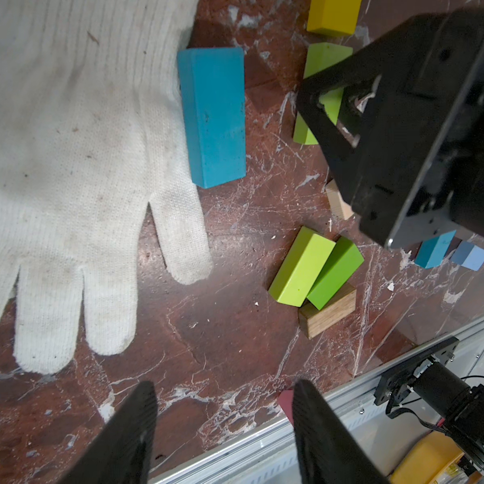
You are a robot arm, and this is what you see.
Can the hand, opened 6.2cm, get around the blue block at [211, 69]? Write 1 for yes and 0 for no. Answer: 1
What is the distance between the camera and the blue brick at [469, 256]? Answer: about 35.0cm
How far does the camera sit from the white knitted glove at [42, 148]? Answer: about 11.8cm
